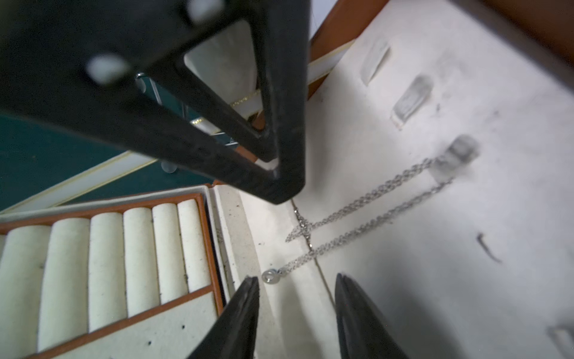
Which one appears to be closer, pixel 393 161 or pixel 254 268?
pixel 393 161

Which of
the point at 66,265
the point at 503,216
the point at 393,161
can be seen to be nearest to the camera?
the point at 503,216

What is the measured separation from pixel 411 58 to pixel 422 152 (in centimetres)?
3.5

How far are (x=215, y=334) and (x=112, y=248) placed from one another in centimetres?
11.3

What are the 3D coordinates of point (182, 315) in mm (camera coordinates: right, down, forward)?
(-65, 78, 119)

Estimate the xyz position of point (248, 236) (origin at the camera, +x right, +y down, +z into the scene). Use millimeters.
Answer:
(-34, 43, 152)

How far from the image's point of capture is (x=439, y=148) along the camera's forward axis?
0.073 meters

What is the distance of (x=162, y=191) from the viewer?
0.150 m

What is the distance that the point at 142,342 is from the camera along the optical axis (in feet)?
0.361

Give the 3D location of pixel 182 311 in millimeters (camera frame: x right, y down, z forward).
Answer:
(-66, 76, 120)

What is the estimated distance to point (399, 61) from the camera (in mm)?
82

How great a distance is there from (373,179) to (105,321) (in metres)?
0.160

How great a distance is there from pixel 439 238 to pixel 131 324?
160 millimetres

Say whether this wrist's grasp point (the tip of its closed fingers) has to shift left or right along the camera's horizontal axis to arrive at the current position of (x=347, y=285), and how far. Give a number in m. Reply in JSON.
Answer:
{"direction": "right", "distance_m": 0.023}

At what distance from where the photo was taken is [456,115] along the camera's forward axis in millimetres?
70

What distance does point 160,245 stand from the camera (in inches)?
5.31

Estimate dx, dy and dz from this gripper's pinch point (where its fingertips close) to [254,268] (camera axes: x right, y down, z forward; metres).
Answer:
(-0.028, 0.011, 0.047)

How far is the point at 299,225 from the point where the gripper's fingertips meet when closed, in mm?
40

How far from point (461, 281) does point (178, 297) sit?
14.3cm

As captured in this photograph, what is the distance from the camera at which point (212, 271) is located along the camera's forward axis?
0.132 m

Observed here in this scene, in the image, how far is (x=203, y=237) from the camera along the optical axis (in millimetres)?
143

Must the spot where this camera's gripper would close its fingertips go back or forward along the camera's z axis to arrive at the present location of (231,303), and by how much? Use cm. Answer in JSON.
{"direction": "back", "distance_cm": 2.1}

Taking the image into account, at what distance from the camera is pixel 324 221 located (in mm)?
115

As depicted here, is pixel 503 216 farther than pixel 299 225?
No

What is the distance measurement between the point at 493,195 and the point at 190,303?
6.06 inches

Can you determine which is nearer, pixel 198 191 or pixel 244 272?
pixel 244 272

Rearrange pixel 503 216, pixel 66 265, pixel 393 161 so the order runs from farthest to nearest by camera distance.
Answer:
pixel 66 265, pixel 393 161, pixel 503 216
